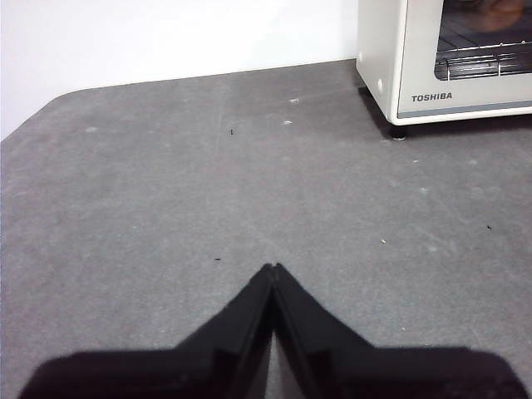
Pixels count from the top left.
Q: What would it take, sideways and vertically, for the arm to point at the oven? Reply in plain English.
A: It needs 16.2 cm to the right and 6.9 cm up.
Q: With 22 cm more along my pointing direction, would I still be short of the oven?
A: yes
